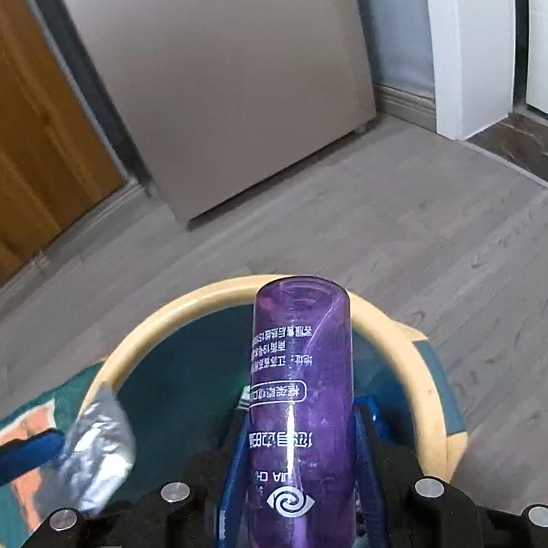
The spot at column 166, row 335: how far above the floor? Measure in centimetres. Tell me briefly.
Its height is 25.4cm.
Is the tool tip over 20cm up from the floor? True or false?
true
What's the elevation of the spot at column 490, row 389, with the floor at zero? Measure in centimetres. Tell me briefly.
Its height is 0.0cm.
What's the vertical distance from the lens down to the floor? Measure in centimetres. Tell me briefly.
The camera is at 46.8cm.
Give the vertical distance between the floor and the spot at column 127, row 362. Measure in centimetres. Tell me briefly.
Its height is 26.0cm.
